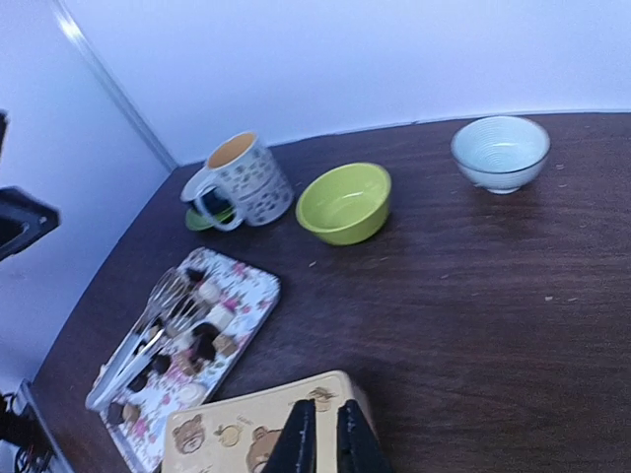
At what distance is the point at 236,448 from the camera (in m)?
0.226

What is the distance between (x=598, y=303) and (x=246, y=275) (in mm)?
402

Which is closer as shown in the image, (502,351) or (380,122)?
(502,351)

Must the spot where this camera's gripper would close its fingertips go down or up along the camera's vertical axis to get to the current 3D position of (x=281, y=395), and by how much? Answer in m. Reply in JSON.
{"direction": "down", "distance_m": 0.074}

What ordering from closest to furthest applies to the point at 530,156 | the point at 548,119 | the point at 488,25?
the point at 530,156, the point at 488,25, the point at 548,119

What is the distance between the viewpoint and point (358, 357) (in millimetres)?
298

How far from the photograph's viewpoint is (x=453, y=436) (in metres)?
0.214

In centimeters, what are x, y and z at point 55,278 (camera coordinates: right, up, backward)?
(-63.1, -10.5, -62.0)

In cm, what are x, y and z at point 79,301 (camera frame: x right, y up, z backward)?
(-55.7, -15.4, -62.5)

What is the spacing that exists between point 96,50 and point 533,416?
3.552ft

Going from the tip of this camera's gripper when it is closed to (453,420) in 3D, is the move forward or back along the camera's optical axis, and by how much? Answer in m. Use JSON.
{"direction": "forward", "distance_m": 0.130}

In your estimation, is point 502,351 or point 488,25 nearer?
point 502,351

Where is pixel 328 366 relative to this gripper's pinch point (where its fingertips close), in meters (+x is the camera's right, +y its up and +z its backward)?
(0.006, -0.071, -0.211)

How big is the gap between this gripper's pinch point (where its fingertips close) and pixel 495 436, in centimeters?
19.6

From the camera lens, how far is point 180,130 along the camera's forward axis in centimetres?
78.8

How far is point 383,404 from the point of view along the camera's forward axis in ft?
0.843

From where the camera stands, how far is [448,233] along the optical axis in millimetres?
349

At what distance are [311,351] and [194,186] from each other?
38.5cm

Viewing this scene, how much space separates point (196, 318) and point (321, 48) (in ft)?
1.514

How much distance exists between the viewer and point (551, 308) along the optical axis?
0.795ft

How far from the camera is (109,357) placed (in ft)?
1.462

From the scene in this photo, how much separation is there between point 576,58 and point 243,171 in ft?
1.685

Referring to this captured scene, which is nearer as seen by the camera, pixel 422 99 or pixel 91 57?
pixel 422 99

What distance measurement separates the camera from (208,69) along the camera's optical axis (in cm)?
61.3

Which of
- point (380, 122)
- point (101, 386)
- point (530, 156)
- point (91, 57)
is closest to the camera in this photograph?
point (530, 156)

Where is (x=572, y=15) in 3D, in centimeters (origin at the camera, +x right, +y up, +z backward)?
(34.7, 30.2, -29.9)

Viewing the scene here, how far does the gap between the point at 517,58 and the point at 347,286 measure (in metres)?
0.412
